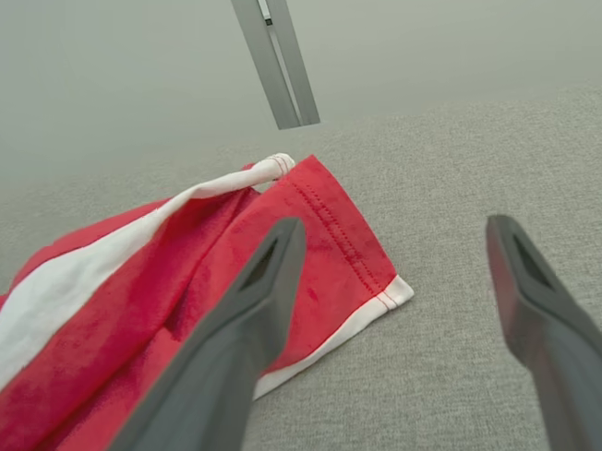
Query: The surface at [186, 38] is how far from the camera?
Result: about 73.9 cm
Query: The surface at [250, 95] is how far from the camera?
Result: about 78.0 cm
Query: The surface at [346, 307] is how far from the camera?
Result: about 22.9 cm
Query: The surface at [455, 445] is how far from the camera?
Result: about 17.6 cm
